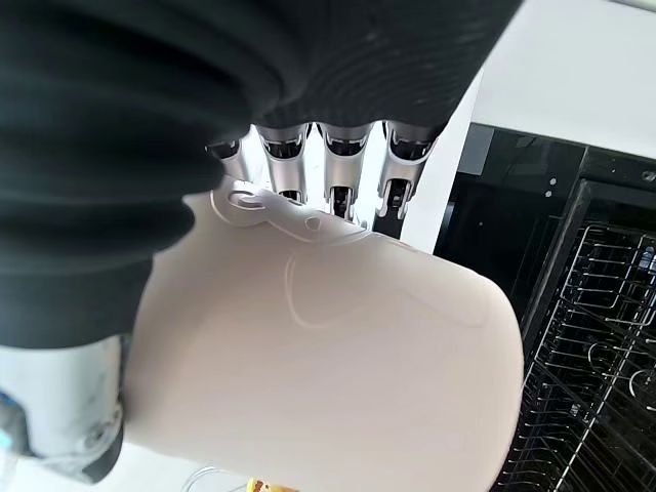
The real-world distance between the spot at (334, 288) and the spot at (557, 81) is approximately 286 mm.
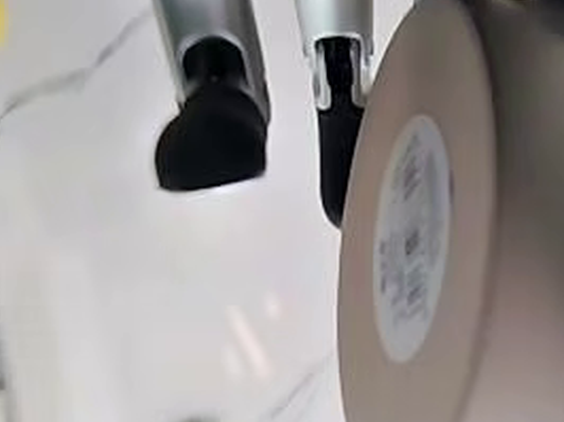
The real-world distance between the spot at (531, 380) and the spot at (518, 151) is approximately 31 mm.
